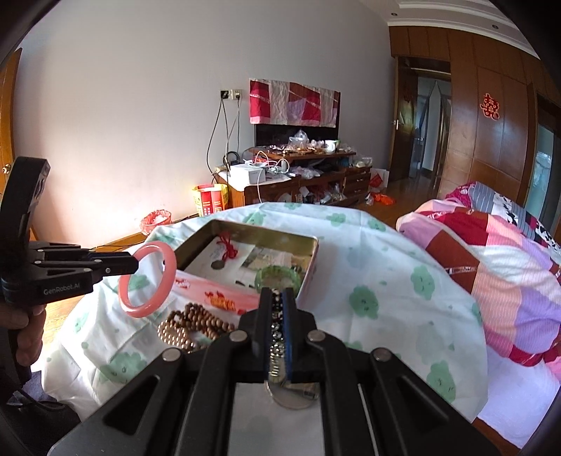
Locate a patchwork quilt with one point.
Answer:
[490, 267]

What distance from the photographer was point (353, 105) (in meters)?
1.935

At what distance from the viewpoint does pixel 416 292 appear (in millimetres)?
272

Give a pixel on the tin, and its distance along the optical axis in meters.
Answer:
(308, 270), 0.266 meters

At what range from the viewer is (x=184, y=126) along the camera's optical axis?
1.287 metres

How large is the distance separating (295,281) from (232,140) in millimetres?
1509

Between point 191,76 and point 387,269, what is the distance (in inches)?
64.11

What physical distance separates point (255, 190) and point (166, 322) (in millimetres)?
1147

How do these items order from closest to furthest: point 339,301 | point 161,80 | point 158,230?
point 339,301
point 158,230
point 161,80

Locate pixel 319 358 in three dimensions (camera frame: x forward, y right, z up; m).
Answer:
(0.070, 0.017, -0.044)

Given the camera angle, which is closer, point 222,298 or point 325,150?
point 222,298

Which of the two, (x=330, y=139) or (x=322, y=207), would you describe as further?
(x=330, y=139)

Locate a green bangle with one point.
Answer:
(277, 275)

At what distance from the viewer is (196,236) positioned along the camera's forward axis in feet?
1.142

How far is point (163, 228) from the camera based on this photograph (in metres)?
0.428

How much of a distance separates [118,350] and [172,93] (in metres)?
1.559

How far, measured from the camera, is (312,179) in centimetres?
157.3

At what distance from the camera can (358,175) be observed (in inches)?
73.23

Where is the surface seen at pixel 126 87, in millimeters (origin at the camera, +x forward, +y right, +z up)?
(904, -981, 1008)

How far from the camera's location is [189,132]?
1.323m
